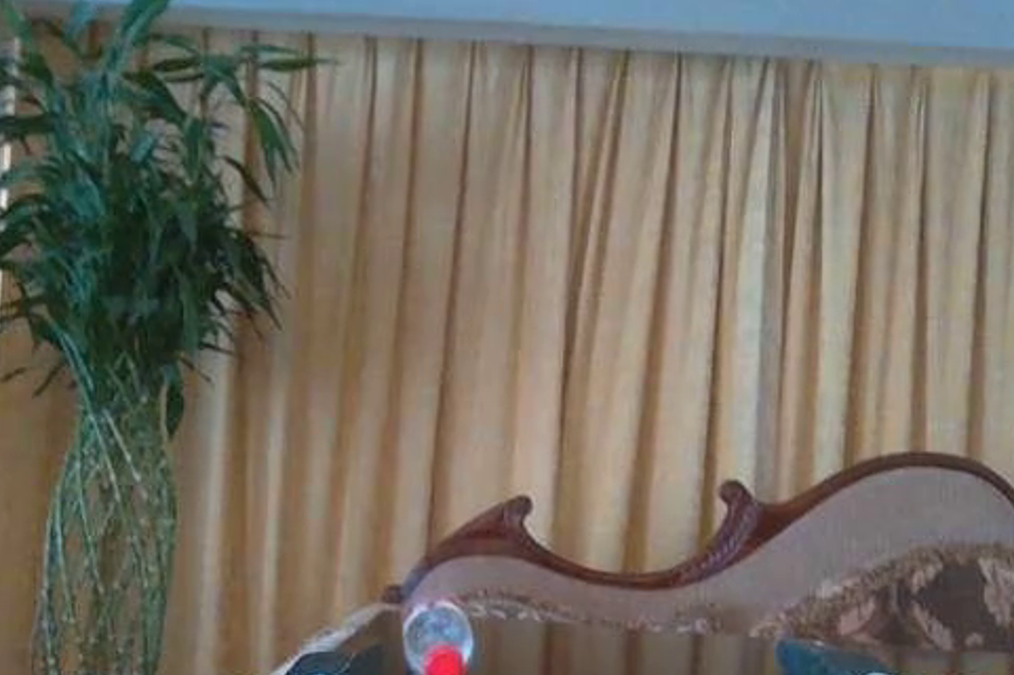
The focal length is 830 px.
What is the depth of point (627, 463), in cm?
268.5
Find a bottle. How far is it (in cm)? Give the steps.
Location: (437, 631)
Opposite edges: (403, 644), (473, 644)
Span in the image = 473 - 403 = 70 px
Actual span ≈ 6.2 cm
Distance = focal length * actual span / span in the image = 830 * 6.2 / 70 = 73.5 cm
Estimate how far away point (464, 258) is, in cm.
271.4
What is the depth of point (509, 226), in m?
2.72
